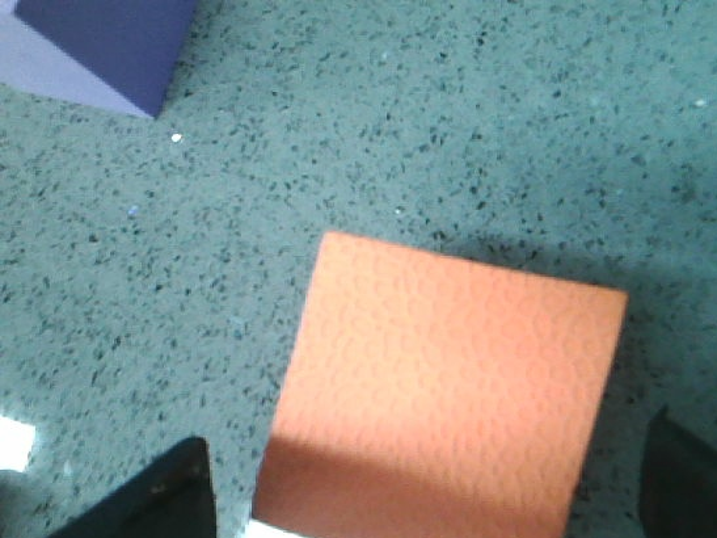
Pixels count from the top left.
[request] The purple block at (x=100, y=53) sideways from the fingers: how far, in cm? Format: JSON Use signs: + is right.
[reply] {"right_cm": -9.2}
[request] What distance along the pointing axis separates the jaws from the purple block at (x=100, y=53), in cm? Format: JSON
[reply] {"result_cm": 9.7}
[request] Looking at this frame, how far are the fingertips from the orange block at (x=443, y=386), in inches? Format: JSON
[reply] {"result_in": 0.6}
